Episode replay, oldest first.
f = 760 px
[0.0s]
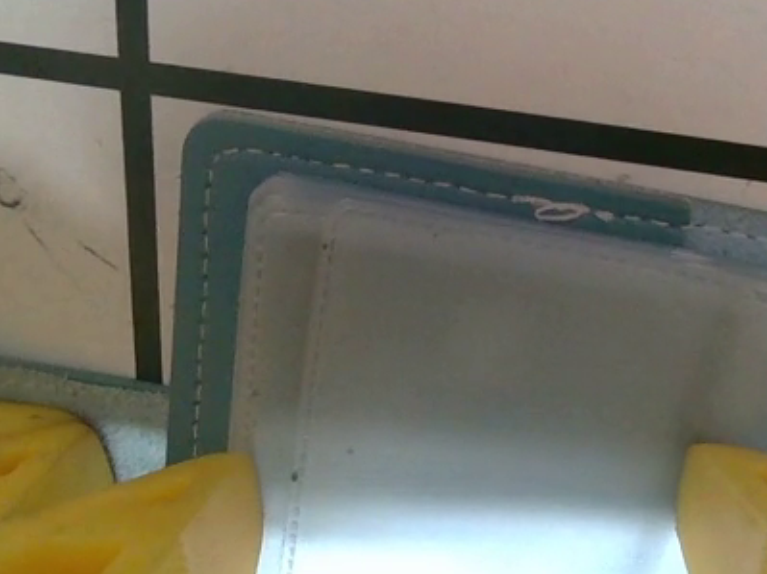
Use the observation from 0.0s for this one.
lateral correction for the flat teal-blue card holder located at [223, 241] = Left: 3 centimetres.
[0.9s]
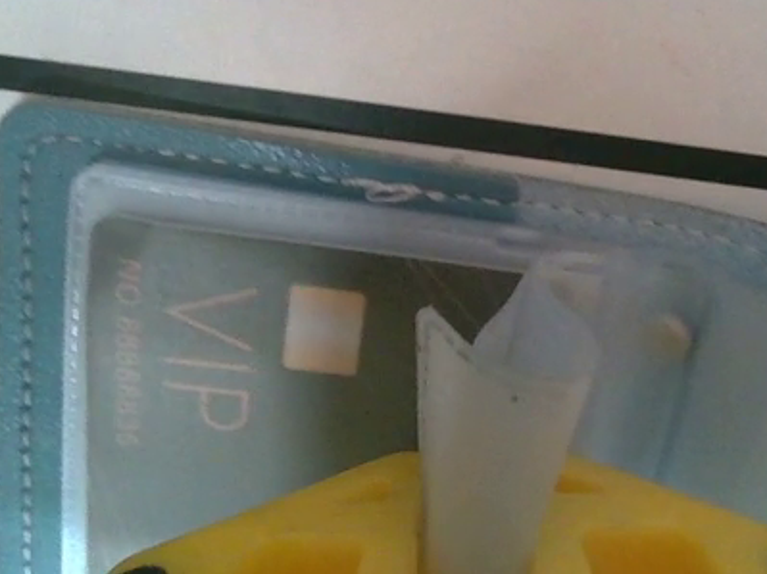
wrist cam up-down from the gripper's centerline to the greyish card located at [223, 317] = Up: 2 centimetres.
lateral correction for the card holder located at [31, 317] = Left: 5 centimetres.
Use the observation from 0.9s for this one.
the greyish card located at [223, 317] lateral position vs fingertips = Left: 3 centimetres.
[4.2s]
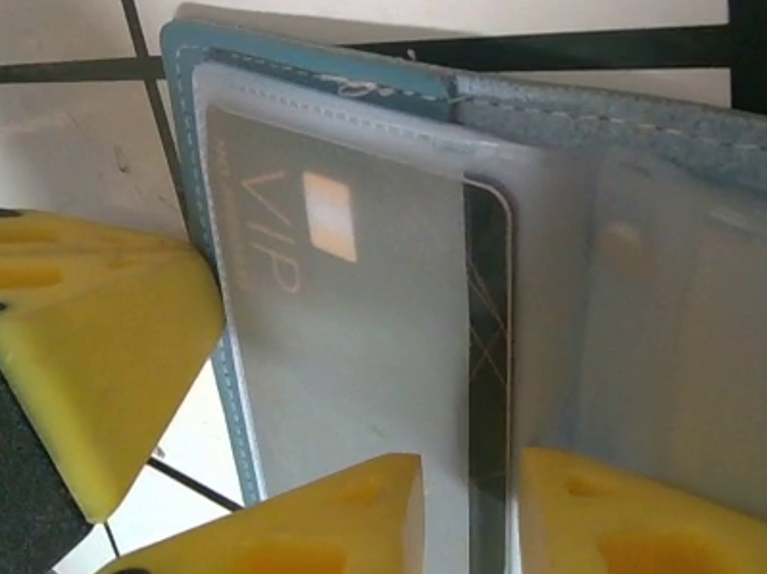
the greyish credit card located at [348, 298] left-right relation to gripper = Left.
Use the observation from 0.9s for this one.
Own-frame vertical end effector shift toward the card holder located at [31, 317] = Up.
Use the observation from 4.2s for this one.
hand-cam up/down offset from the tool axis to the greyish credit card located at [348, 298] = Up: 2 centimetres.
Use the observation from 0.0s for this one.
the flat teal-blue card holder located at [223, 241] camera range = 9 centimetres.
